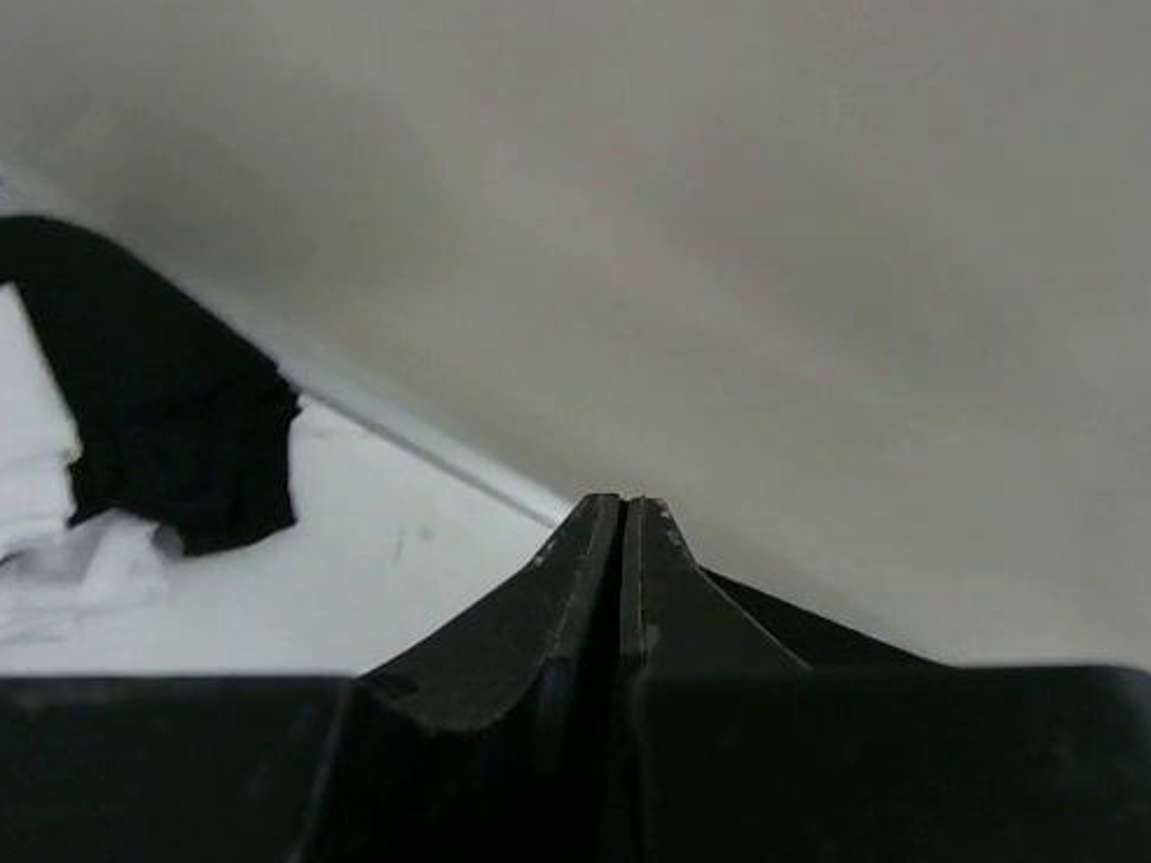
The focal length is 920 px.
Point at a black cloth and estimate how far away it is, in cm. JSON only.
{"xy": [181, 405], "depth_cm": 45.3}
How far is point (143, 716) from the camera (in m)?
0.03
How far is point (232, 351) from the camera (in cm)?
49.3
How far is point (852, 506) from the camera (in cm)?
56.8
